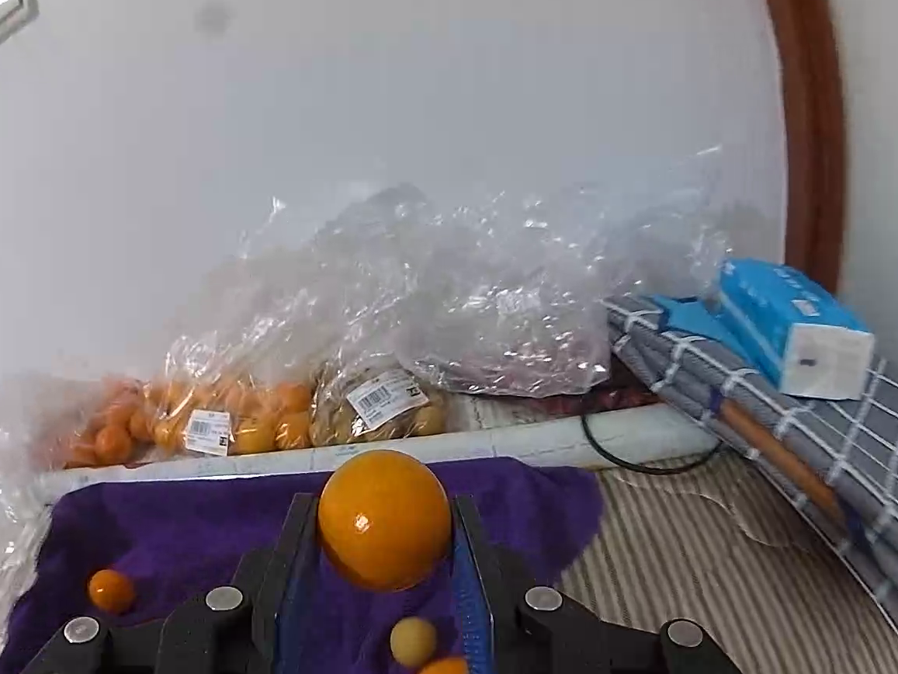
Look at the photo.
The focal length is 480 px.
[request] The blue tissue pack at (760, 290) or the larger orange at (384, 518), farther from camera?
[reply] blue tissue pack
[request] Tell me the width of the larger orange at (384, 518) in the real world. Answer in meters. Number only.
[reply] 0.030
